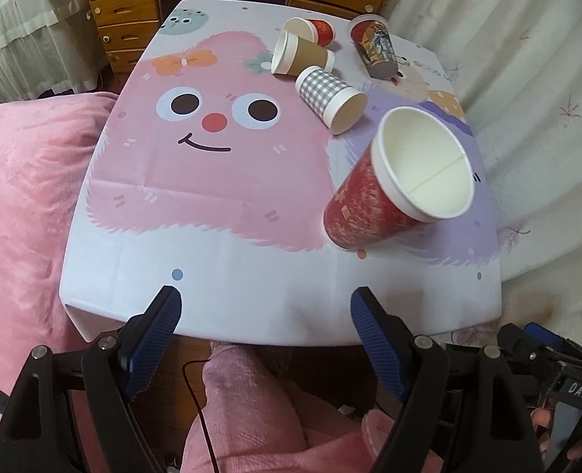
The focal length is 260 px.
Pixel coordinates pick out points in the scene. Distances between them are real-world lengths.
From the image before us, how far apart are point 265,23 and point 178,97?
276 mm

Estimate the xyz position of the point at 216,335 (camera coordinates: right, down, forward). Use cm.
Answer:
(-8.0, 11.0, 26.7)

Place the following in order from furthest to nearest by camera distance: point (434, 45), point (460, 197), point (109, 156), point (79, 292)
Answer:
point (434, 45), point (109, 156), point (79, 292), point (460, 197)

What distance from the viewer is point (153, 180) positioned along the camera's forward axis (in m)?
0.290

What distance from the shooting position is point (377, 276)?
32.1cm

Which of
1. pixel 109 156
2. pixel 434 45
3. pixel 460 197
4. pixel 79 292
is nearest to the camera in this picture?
pixel 460 197

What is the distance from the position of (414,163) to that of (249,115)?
24.0cm

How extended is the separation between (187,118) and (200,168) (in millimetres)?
87

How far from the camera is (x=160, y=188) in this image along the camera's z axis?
0.290 m

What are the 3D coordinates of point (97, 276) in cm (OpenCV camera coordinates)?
(-22.7, 5.3, 24.9)

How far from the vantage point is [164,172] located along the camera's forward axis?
0.295 metres

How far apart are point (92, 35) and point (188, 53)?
1.071 m

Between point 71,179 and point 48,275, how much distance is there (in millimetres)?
210

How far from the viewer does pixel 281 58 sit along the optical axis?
320 millimetres

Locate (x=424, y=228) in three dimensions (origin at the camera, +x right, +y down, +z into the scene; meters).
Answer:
(0.199, -0.009, 0.355)

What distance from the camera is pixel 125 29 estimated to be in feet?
2.293

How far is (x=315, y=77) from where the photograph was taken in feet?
1.028

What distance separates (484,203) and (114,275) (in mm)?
605

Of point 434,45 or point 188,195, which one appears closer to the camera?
point 188,195

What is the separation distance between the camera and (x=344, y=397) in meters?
0.927

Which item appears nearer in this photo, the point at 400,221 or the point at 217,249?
the point at 400,221

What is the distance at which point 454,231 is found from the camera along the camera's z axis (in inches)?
14.48

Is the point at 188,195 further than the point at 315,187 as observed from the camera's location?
No
